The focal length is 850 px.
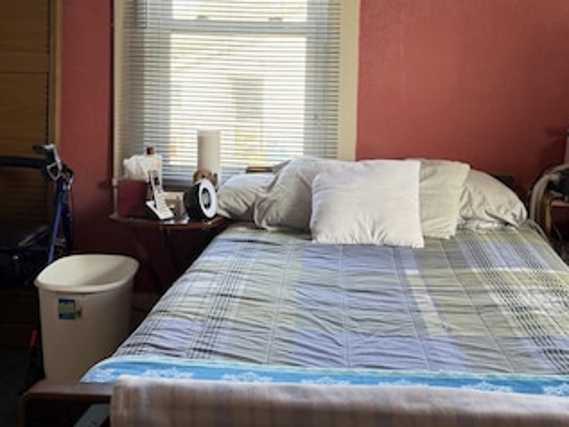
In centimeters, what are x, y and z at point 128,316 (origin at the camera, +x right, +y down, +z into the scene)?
(-58, 38, 322)

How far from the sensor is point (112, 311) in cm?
311

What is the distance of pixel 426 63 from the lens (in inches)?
139

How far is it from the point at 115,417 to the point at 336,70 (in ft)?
8.03

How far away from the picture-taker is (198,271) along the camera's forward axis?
8.57 feet

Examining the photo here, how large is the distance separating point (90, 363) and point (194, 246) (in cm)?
75

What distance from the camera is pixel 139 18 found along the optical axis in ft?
11.7

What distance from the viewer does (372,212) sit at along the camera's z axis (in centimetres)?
303

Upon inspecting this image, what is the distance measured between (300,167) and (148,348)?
1.52m

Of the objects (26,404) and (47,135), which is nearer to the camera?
(26,404)

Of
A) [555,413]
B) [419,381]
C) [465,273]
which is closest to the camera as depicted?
[555,413]

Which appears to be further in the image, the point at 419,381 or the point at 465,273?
the point at 465,273

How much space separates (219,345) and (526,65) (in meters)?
2.13

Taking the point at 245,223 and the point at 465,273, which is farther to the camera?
the point at 245,223

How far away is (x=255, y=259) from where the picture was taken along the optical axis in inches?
109

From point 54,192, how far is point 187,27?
90 centimetres

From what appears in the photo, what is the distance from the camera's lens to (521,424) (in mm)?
1290

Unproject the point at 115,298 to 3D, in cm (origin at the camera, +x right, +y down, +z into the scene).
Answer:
(-61, 30, 311)

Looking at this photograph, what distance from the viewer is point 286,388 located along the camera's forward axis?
4.42 feet

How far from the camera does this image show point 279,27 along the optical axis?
3.55 metres

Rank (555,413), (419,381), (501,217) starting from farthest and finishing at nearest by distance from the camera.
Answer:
(501,217) > (419,381) > (555,413)

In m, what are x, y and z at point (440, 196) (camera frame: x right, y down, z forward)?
(0.59, -0.07, 3.20)

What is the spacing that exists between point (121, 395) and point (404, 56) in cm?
251
